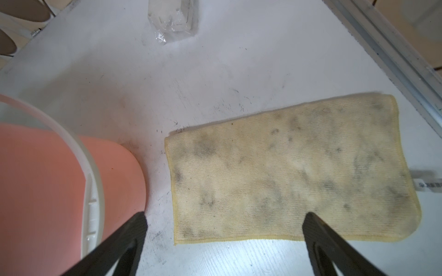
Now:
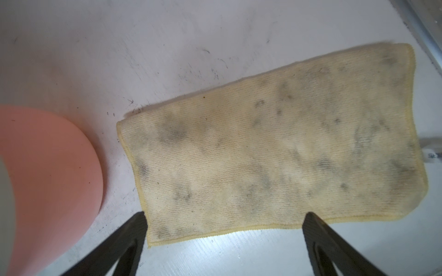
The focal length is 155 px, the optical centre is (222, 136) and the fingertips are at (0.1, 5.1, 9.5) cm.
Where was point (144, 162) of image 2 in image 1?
[180, 170]
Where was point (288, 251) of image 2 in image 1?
[298, 265]
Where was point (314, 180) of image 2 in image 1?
[320, 198]
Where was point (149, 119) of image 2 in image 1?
[189, 137]
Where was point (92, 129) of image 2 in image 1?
[143, 142]
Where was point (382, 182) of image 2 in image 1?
[380, 206]
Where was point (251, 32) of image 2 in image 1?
[271, 80]
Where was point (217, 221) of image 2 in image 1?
[234, 228]
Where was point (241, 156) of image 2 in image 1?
[258, 172]
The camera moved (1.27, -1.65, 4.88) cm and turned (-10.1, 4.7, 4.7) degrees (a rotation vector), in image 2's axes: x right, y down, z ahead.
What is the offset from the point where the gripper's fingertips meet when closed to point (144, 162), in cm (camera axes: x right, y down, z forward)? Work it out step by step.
Same point in image 1: (180, 170)
Lens distortion: small
Corrected for the turn = (180, 170) rotated by (10.1, -4.7, -4.7) degrees = (169, 146)
Parallax in x = 169 - 144 = 25 px
Pixels from centre = 169 - 222 = -53 px
Depth = (focal length * move right - pixels from centre * move ahead) / parallax = (155 * 1.27 - (-53) * 4.88) / 25 = (196.85 - (-258.64)) / 25 = 455.49 / 25 = 18.2 cm
Right of the camera ≈ -9.2 cm
Down from the camera ≈ 2.8 cm
Offset = (right, down, depth) - fingertips = (-9.2, 2.8, 18.2) - (0.1, 5.1, 9.5) = (-9.3, -2.3, 8.7) cm
Between the fingers? no
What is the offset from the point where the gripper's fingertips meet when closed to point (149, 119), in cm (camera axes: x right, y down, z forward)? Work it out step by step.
Same point in image 1: (189, 137)
Lens distortion: small
Corrected for the turn = (189, 137) rotated by (10.1, -4.7, -4.7) degrees = (174, 113)
Parallax in x = 174 - 149 = 25 px
Pixels from centre = 174 - 222 = -48 px
Depth = (focal length * move right - pixels from centre * move ahead) / parallax = (155 * 1.27 - (-48) * 4.88) / 25 = (196.85 - (-234.24)) / 25 = 431.09 / 25 = 17.2 cm
Right of the camera ≈ -8.1 cm
Down from the camera ≈ -1.7 cm
Offset = (right, down, depth) - fingertips = (-8.1, -1.7, 17.2) - (0.1, 5.1, 9.5) = (-8.2, -6.8, 7.7) cm
Between the fingers? no
